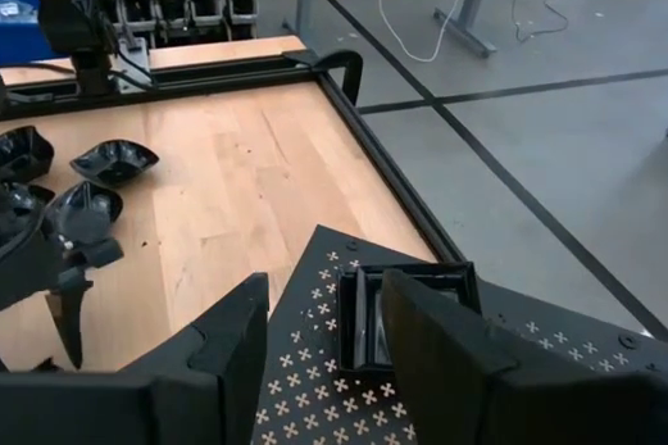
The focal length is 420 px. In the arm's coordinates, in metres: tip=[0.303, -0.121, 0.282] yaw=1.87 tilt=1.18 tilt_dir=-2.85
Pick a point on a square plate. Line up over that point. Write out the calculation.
Square plate: at (371, 319)
Spot straight below the gripper: below the image
Offset right in the image ≈ 0.040 m
Offset up in the image ≈ 0.057 m
Image right, in the arm's axes = (cos(yaw), sin(yaw)) = (cos(1.87), sin(1.87)) = (-0.295, 0.956)
Image up, in the arm's axes = (-sin(yaw), cos(yaw)) = (-0.956, -0.295)
Move = offset right · image right + offset up · image up = 0.040 · (-0.295, 0.956) + 0.057 · (-0.956, -0.295) = (-0.066, 0.021) m
Target = tip + move = (0.303, -0.121) + (-0.066, 0.021) = (0.237, -0.100) m
Length of the move = √((-0.066)² + 0.021²) = 0.069 m
Lined up before moving (within 0.02 m)? 0.069 ≥ 0.02, so no
